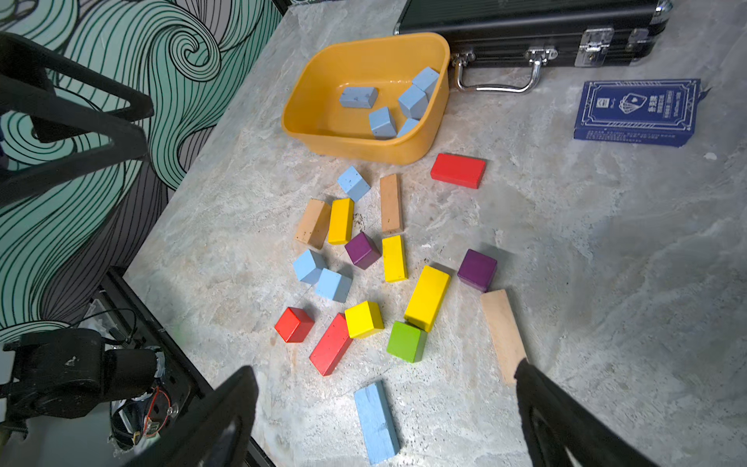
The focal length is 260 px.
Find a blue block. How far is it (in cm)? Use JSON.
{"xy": [379, 435], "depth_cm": 25.5}
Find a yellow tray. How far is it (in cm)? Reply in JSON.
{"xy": [382, 64], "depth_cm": 40.5}
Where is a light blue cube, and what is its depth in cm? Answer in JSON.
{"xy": [354, 185], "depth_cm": 35.5}
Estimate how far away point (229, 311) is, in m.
0.403
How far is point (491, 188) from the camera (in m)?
0.310
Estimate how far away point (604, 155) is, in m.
0.276
